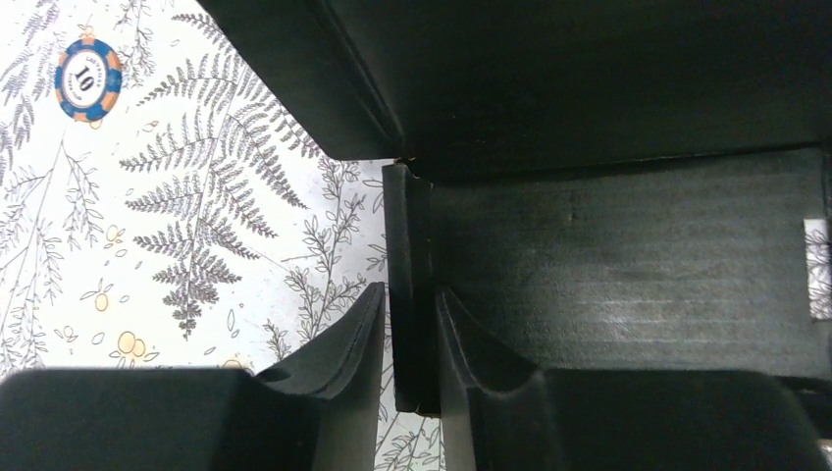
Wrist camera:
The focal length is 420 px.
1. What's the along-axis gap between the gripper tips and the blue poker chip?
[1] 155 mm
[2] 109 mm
[2] 109 mm
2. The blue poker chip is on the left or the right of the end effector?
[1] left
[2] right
[1] left
